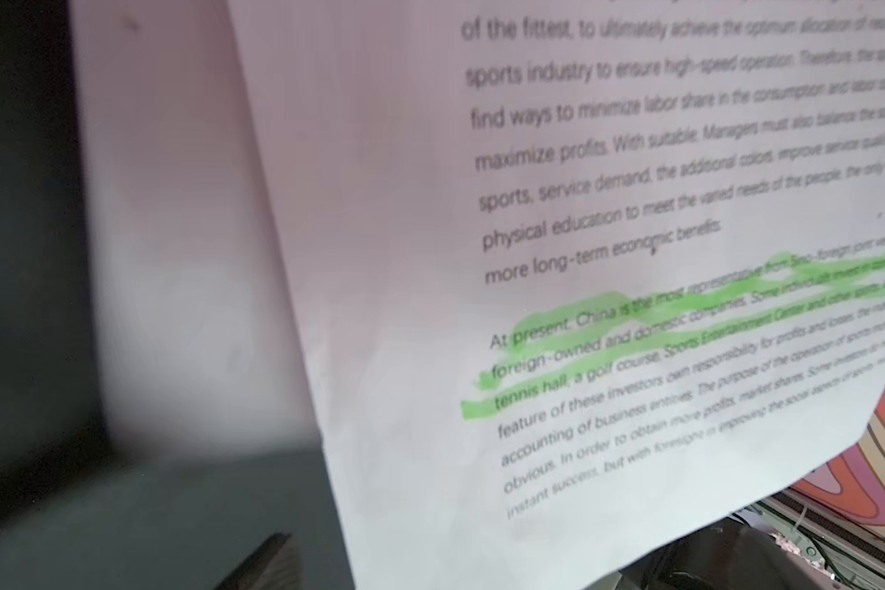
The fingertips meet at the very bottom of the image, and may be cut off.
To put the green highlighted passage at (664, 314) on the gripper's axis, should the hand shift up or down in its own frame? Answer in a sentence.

For pointing at the green highlighted passage at (664, 314), the required vertical shift in the end effector's frame is up.

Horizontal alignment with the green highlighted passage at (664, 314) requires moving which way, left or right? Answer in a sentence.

With the gripper as reference, the green highlighted passage sits to the right.

